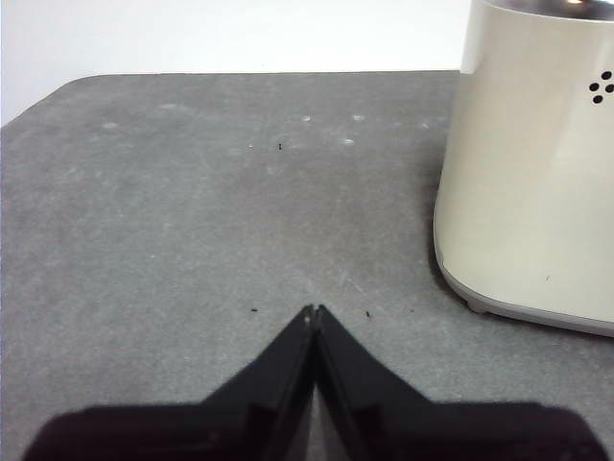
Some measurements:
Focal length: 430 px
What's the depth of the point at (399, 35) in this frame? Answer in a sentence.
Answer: The camera depth at the point at (399, 35) is 671 millimeters.
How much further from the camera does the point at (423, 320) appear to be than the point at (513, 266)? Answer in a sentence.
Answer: The difference in camera distance, the point at (423, 320) minus the point at (513, 266), is 37 millimeters.
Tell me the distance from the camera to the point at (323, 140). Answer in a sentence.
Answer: The z-distance from the camera to the point at (323, 140) is 482 millimeters.
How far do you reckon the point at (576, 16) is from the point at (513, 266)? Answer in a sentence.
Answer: distance from the point at (576, 16) to the point at (513, 266) is roughly 120 millimeters
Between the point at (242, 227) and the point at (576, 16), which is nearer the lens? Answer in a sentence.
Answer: Between the point at (576, 16) and the point at (242, 227), the one closer to the camera is the point at (576, 16).
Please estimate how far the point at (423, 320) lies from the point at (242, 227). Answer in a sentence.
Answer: As the crow flies, the point at (423, 320) to the point at (242, 227) is 160 millimeters.
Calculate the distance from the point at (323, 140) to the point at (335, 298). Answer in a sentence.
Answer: Measured point to point, the point at (323, 140) and the point at (335, 298) are 245 millimeters apart.
